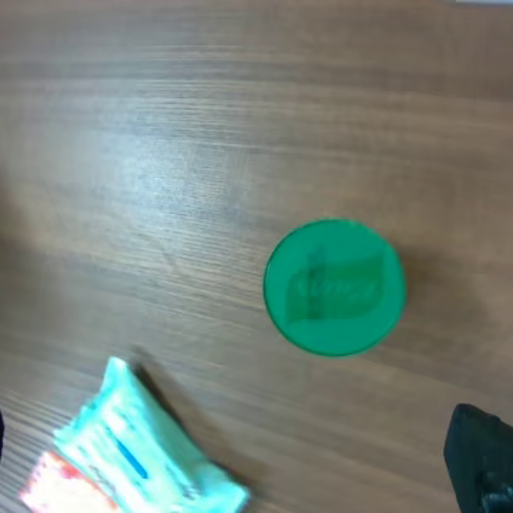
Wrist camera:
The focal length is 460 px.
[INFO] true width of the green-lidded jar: 0.063 metres
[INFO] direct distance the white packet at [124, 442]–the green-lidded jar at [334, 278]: 0.184 metres
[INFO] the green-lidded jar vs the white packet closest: the green-lidded jar
